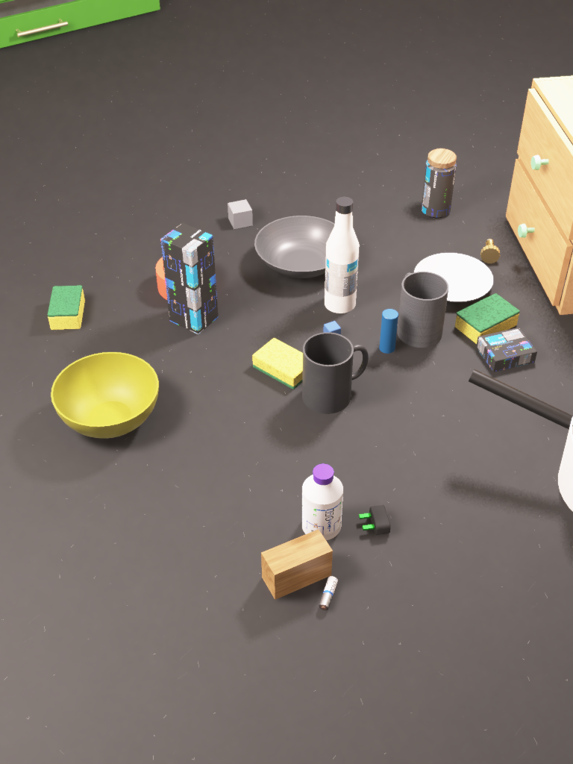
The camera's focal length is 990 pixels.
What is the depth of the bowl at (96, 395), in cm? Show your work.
Real size ≈ 17.4 cm
Edge pixels: (51, 395), (157, 395)
Size in pixels = 157 − 51 = 106 px
Distance = focal length × real size / size in pixels = 990 × 17.4 / 106 = 162.5 cm
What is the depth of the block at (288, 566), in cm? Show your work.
Real size ≈ 10.8 cm
Edge pixels: (262, 578), (330, 549)
Size in pixels = √((330 − 262)² + (578 − 549)²) = 74 px
Distance = focal length × real size / size in pixels = 990 × 10.8 / 74 = 144.5 cm
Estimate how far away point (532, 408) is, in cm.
152.5
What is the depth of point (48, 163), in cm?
226.2
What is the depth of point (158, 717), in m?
1.285
